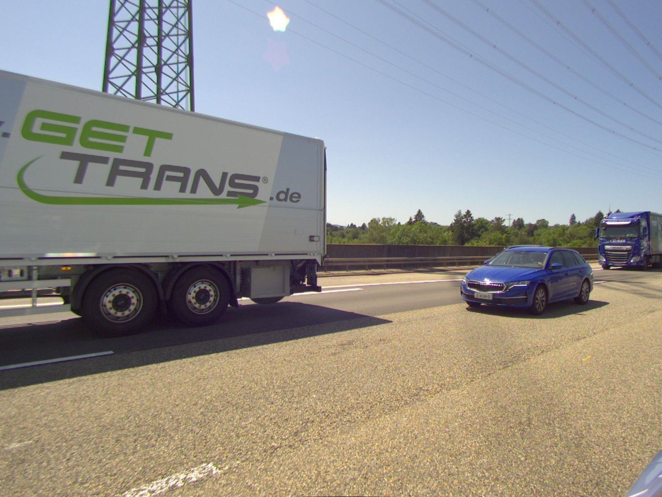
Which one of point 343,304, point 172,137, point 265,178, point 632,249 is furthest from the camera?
point 632,249

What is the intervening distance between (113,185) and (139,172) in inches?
16.6

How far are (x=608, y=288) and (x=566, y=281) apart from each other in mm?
6457

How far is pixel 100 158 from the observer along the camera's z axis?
20.6 feet

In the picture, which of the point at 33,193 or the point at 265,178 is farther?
the point at 265,178

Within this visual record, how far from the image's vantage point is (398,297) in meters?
11.2

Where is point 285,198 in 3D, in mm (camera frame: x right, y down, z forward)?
(-921, -980, 8349)

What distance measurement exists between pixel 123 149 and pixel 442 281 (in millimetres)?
12792

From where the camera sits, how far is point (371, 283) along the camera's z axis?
51.9 ft

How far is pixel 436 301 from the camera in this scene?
10.7 m

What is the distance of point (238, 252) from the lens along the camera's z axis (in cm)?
772

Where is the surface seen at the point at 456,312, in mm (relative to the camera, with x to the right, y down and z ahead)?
(2770, 1344, 8967)

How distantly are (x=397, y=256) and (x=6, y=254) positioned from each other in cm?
1967

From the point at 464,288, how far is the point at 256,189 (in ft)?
17.2

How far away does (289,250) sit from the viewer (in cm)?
842

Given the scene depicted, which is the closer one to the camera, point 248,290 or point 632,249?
point 248,290

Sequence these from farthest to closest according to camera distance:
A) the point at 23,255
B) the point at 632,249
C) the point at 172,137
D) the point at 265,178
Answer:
the point at 632,249, the point at 265,178, the point at 172,137, the point at 23,255

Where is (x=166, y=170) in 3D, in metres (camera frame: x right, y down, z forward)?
(-2.72, -1.25, 6.89)

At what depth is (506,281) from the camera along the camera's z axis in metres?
8.73

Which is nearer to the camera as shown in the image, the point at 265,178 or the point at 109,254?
the point at 109,254

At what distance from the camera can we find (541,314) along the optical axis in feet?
28.4

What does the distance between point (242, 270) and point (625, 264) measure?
2848cm

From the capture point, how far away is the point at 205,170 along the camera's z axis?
729 centimetres
